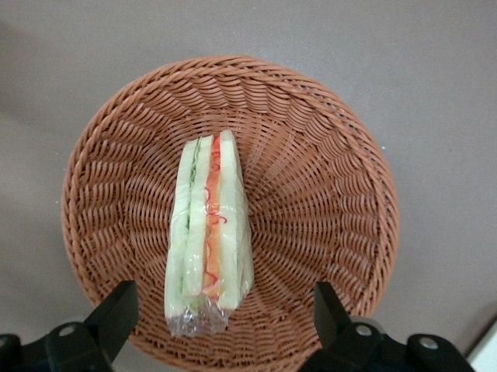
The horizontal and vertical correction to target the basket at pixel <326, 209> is 8.5 cm right and 1.3 cm up.
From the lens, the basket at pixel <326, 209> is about 28.8 cm away.
